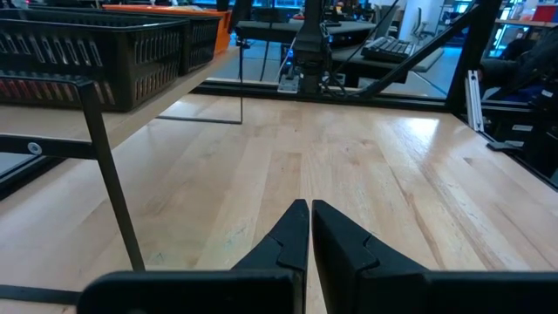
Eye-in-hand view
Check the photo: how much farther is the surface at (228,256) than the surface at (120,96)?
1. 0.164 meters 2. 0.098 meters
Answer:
2
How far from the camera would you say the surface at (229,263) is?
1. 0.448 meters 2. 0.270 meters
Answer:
2
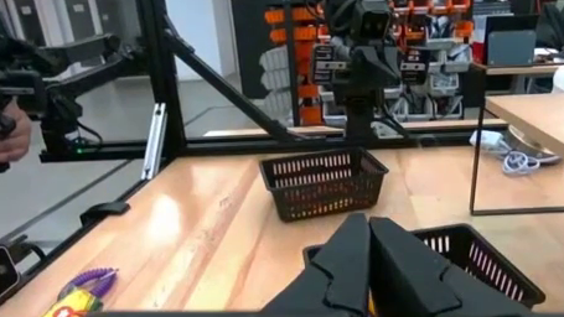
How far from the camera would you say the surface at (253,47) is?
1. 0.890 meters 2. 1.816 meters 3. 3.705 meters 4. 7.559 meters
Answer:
3
